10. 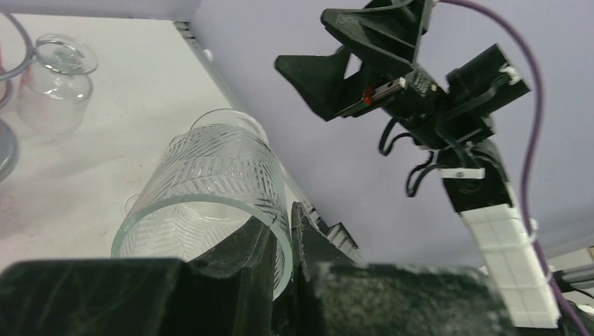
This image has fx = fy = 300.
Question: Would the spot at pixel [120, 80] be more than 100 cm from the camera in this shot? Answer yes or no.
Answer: no

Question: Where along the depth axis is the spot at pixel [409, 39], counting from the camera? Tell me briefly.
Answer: Estimated at 24.9 cm.

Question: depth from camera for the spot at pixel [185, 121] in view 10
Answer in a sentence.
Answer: I'd estimate 69.7 cm.

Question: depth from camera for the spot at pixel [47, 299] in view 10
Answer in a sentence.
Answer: Its depth is about 3.1 cm.

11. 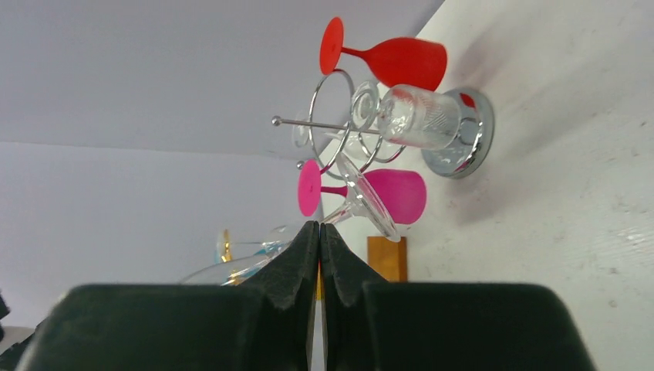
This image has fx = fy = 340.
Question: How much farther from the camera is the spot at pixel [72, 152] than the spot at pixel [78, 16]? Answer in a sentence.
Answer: I'd say 31.2 cm.

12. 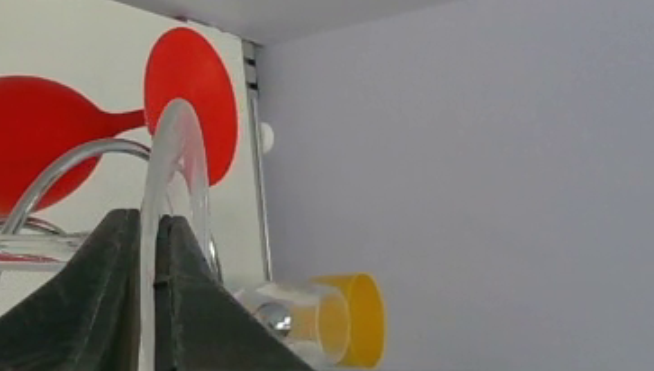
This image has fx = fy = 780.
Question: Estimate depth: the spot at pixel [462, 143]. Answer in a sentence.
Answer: I'd say 89.3 cm.

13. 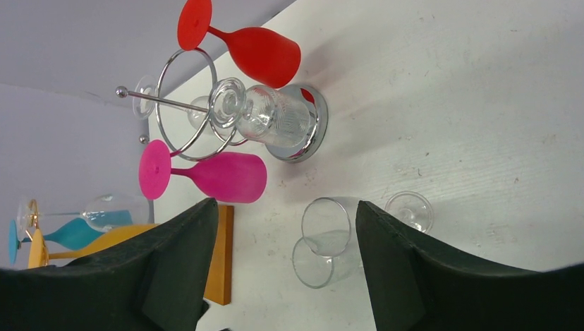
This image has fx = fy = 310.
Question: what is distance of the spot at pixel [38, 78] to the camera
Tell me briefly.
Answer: About 73.2 cm from the camera.

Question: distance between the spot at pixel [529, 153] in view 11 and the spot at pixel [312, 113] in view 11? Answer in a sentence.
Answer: I get 31.1 cm.

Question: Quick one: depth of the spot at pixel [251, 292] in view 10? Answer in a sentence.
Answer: That's 6.1 cm.

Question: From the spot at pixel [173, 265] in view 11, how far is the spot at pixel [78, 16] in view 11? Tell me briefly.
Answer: 57.4 cm or so.

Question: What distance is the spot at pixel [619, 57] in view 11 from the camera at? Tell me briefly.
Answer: Close to 35.0 cm.

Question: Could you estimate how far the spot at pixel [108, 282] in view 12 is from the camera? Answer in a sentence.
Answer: That's 10.2 cm.

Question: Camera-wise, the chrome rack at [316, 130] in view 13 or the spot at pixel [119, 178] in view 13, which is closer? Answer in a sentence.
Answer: I'd say the chrome rack at [316, 130] in view 13.

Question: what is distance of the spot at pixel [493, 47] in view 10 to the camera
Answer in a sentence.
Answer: It's roughly 27.8 cm from the lens.

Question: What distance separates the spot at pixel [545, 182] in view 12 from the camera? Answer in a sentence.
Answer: It's roughly 86.4 cm from the lens.

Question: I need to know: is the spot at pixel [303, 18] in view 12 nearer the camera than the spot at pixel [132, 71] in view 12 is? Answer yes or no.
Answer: no

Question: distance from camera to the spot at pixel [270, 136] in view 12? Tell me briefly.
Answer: Somewhere near 96.4 cm.

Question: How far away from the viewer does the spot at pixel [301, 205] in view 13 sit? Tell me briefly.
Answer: Maybe 55.7 cm.

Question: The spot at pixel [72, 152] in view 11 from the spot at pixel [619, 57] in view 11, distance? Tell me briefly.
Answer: Around 109.7 cm.

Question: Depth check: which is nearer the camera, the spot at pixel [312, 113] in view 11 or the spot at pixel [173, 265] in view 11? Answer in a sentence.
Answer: It's the spot at pixel [312, 113] in view 11.

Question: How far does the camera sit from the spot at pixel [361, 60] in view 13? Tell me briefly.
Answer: 49.8 cm from the camera.

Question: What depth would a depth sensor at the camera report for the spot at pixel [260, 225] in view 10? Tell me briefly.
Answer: 10.7 cm.

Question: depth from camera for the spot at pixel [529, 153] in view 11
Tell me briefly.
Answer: About 43.7 cm.

